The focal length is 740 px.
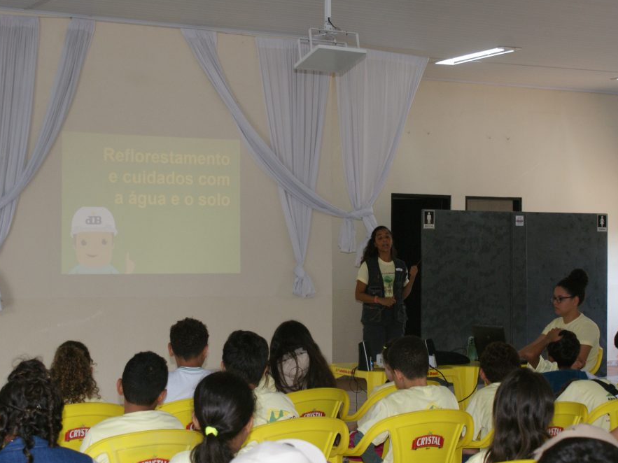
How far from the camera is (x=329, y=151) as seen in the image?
7026 millimetres

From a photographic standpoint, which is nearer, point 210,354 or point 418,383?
point 418,383

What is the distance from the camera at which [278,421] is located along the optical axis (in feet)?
9.28

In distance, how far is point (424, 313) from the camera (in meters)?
8.01

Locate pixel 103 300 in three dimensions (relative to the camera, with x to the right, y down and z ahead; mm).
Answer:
(-1723, 577, 6198)

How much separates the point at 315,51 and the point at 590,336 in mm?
2695

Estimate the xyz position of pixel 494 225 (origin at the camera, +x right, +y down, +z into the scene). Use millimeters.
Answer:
(2104, -67, 8358)

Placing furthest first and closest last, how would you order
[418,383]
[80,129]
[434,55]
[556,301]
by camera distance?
[434,55]
[80,129]
[556,301]
[418,383]

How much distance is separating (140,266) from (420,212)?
3.45m

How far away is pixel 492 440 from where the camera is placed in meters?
2.50

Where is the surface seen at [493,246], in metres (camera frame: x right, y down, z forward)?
(2.10, 0.17, 8.37)

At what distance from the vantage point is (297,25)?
6.61 metres

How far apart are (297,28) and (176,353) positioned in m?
3.79

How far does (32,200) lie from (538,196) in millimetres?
6635

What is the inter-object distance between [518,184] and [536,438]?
7776 millimetres

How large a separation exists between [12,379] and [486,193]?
8202 millimetres

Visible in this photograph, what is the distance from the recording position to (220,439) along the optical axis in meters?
2.11

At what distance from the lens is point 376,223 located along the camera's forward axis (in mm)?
7194

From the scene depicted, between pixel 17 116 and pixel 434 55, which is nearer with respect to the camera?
pixel 17 116

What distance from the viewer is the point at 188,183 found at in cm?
648

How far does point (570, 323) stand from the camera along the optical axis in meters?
5.13

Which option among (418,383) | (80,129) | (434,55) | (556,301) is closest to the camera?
(418,383)

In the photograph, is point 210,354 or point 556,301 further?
point 210,354
